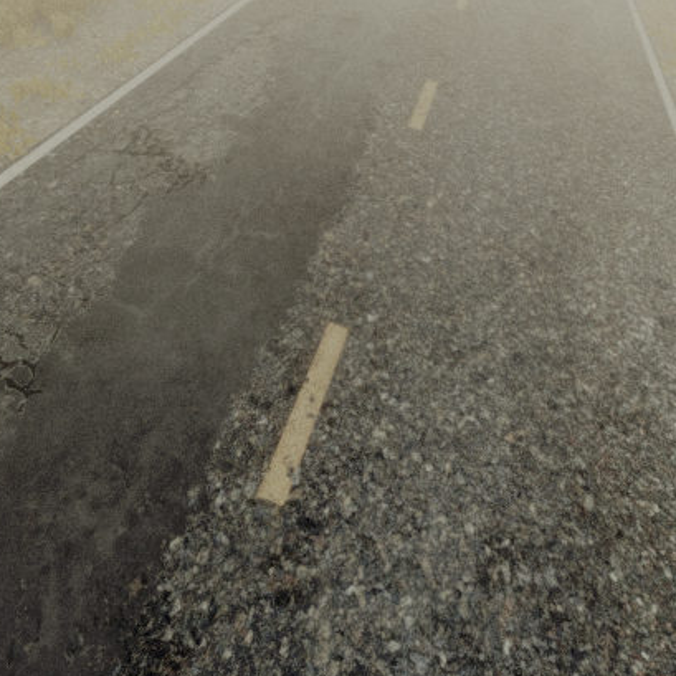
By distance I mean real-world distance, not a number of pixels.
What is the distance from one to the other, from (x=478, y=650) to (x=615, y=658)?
30.7 inches

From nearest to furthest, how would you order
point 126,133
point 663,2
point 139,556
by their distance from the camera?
point 139,556 → point 126,133 → point 663,2

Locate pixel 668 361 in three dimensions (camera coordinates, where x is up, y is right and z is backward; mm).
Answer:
(-166, 2781, -4706)

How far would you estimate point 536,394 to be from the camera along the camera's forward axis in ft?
13.7

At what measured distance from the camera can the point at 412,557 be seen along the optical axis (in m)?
3.26

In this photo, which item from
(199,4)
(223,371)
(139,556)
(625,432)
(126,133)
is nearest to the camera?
(139,556)

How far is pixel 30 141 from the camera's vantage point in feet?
17.8

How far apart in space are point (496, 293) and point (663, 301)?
170 centimetres

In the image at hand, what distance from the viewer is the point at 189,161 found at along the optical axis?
5411 mm

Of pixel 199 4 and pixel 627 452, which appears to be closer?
pixel 627 452

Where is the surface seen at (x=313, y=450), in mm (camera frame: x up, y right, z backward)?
(-719, -175, -3558)

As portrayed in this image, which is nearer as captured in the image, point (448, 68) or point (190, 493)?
point (190, 493)

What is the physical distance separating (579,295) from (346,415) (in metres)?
2.67

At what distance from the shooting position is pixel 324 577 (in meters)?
3.10

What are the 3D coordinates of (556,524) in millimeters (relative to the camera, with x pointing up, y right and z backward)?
(-1156, 1364, -3572)

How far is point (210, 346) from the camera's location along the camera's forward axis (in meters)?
3.94

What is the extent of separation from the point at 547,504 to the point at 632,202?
4.25 meters

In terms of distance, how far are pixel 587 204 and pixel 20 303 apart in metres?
5.80

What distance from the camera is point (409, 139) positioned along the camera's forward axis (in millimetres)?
6267

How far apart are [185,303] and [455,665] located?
2.93 metres

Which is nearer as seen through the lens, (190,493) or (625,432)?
(190,493)

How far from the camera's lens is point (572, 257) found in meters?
5.36

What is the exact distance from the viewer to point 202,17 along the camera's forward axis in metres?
8.35
